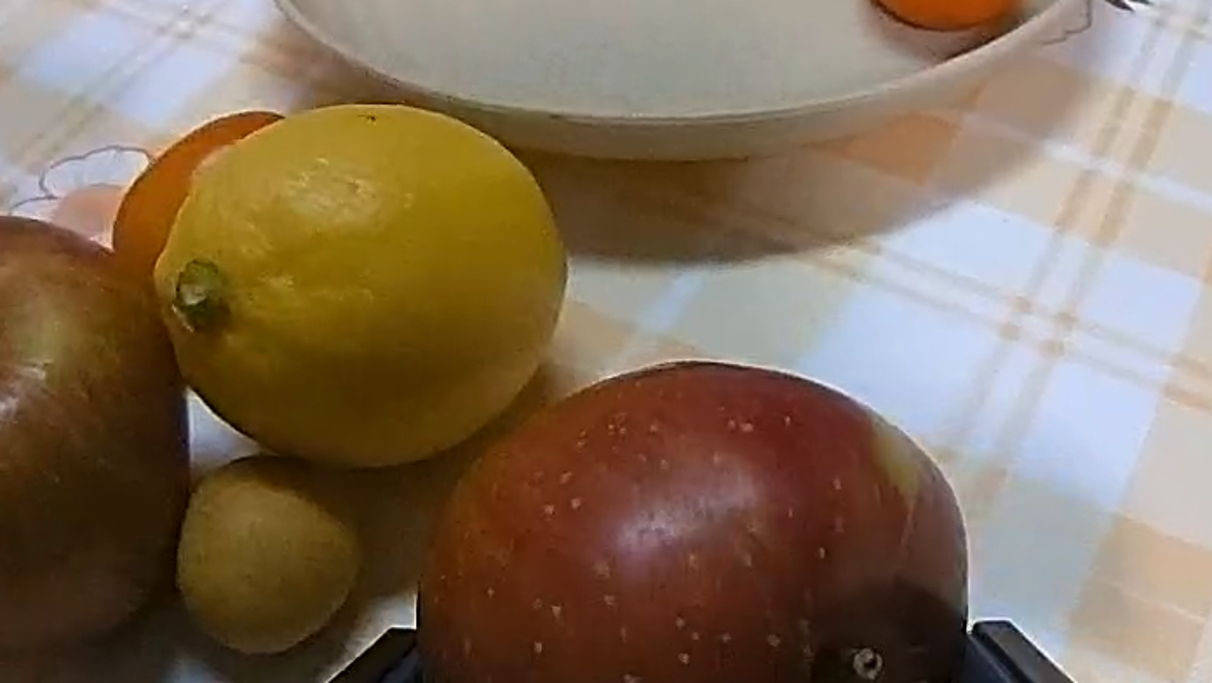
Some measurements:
Numbering the items starting from the image's left edge, which gets number 1, the dark apple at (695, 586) or the lemon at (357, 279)?

the lemon

To increase the gap between the lemon and the dark apple by moving only the lemon, do I sweep it right or left in the image?

left

If this scene were split into depth-ordered layers for compositing, would the layer for the dark apple sit below the layer for the lemon?

no

Is it correct to say that the lemon sits nearer to the camera than the dark apple?

no

